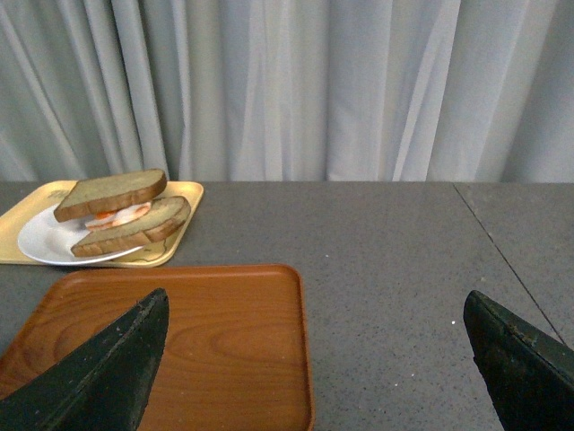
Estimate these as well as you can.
Checking: how far is the wood-grain tray at [234, 333] from my camera right now? No need to be exact.
386 mm
Checking: how far is the plate at [45, 243] from my camera right now? No need to be exact.
519 mm
Checking: how far is the surface at [184, 371] from my camera right now? No need to be exact.
350 mm
Checking: how far is the surface at [456, 402] from my camera right now? No need to be exact.
324 mm
Checking: how far is the surface at [161, 277] from my camera right now? No need to be exact.
463 mm
Checking: how far is the surface at [13, 52] from my camera right now? No need to be exact.
564 mm
Depth reading at the surface at [308, 81]? No need to be exact.
599 mm
In this picture, how far from the camera is the surface at [384, 104]? No need to be exact.
573 mm
